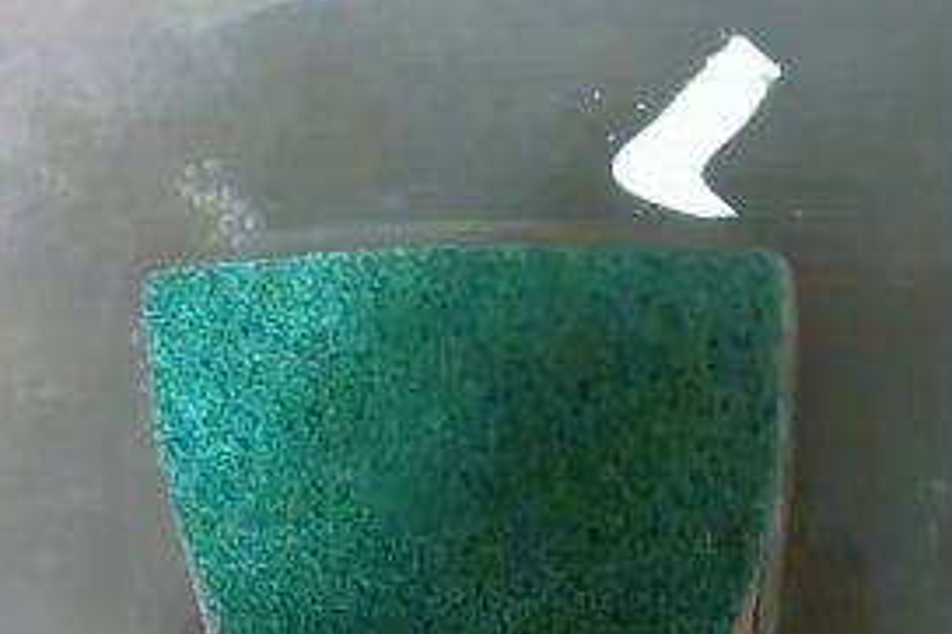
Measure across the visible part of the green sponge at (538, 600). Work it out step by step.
Real span ≈ 4.6 cm
Edges: (204, 600), (747, 600)
Span in the image = 747 - 204 = 543 px
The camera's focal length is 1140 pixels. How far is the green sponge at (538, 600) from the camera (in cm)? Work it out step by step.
Distance from the camera = focal length * real span / span in the image = 1140 * 4.6 / 543 = 9.7 cm
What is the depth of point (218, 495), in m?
0.097
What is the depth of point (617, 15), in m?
0.121
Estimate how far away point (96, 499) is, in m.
0.126
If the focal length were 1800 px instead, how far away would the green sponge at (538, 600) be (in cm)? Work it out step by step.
Distance from the camera = focal length * real span / span in the image = 1800 * 4.6 / 543 = 15.2 cm
